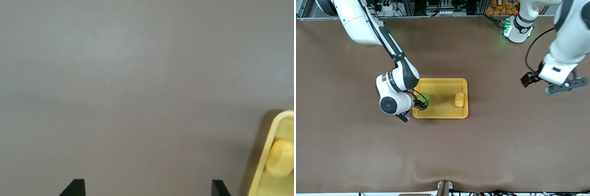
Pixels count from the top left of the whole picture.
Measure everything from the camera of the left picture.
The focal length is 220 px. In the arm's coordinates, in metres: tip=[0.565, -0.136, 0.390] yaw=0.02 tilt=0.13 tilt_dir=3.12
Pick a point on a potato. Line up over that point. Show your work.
Potato: at (282, 157)
Going straight down, the gripper lands at: (178, 124)
Error right in the image: about 0.245 m
Error up in the image: about -0.076 m
Image right, in the arm's axes = (cos(yaw), sin(yaw)) = (cos(0.02), sin(0.02)) = (1.000, 0.020)
Image up, in the arm's axes = (-sin(yaw), cos(yaw)) = (-0.020, 1.000)
Move = error right * image right + error up * image up = 0.245 * (1.000, 0.020) + (-0.076) * (-0.020, 1.000) = (0.247, -0.071) m
Target = tip + move = (0.565, -0.136) + (0.247, -0.071) = (0.812, -0.207) m
Distance to move = sqrt(0.247^2 + (-0.071)^2) = 0.257 m
Lined up before the move (within 0.02 m)? 0.257 >= 0.02, so no
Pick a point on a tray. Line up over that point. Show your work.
Tray: at (258, 168)
Going straight down, the gripper lands at: (178, 124)
Error right in the image: about 0.198 m
Error up in the image: about -0.111 m
Image right, in the arm's axes = (cos(yaw), sin(yaw)) = (cos(0.02), sin(0.02)) = (1.000, 0.020)
Image up, in the arm's axes = (-sin(yaw), cos(yaw)) = (-0.020, 1.000)
Move = error right * image right + error up * image up = 0.198 * (1.000, 0.020) + (-0.111) * (-0.020, 1.000) = (0.200, -0.107) m
Target = tip + move = (0.565, -0.136) + (0.200, -0.107) = (0.765, -0.243) m
Distance to move = sqrt(0.200^2 + (-0.107)^2) = 0.227 m
Lined up before the move (within 0.02 m)? 0.227 >= 0.02, so no
